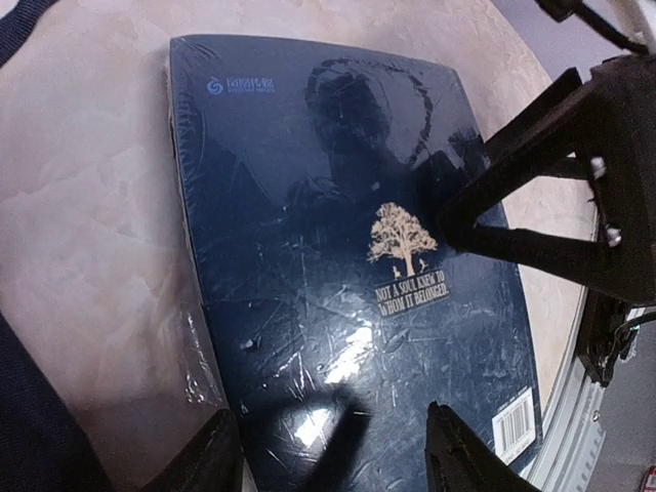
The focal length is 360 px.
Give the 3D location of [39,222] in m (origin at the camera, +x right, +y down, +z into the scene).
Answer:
(-0.095, -0.008, 0.092)

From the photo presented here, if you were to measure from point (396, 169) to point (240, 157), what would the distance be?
60 millimetres

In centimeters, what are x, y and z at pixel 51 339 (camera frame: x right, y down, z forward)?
(-8.7, 2.9, 8.8)

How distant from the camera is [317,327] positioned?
0.107m

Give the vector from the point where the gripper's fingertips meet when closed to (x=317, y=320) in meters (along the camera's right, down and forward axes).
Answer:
(-0.005, -0.029, 0.013)

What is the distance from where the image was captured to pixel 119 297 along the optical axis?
0.334 feet

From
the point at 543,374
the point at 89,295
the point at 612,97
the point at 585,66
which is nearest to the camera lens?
the point at 612,97

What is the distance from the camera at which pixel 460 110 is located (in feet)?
0.546

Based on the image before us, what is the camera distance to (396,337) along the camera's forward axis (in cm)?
11.9

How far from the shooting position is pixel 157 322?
10.6 cm

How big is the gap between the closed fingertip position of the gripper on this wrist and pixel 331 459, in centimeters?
1.6

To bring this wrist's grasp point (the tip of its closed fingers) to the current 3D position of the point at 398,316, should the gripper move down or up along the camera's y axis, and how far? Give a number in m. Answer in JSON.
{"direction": "up", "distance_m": 0.027}

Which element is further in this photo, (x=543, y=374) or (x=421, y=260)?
(x=543, y=374)

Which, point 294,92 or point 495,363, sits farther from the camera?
point 495,363

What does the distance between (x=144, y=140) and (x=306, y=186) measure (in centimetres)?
6.2

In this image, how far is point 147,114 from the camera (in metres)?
0.116

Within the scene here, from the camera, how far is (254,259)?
0.102 m

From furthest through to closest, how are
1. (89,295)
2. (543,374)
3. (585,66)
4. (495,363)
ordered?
1. (585,66)
2. (543,374)
3. (495,363)
4. (89,295)

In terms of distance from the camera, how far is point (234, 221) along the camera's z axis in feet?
0.333

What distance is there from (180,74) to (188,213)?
0.049 metres

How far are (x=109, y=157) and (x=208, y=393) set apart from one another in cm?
8.7

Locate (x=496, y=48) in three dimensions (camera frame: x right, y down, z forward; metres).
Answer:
(0.141, -0.166, 0.251)

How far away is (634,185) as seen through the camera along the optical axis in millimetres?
70

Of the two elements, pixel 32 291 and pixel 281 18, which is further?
pixel 281 18

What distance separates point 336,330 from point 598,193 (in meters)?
0.089

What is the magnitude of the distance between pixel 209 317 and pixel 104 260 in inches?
1.72

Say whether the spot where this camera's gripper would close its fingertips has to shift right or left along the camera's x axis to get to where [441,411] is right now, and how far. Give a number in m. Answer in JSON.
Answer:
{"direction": "right", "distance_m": 0.029}
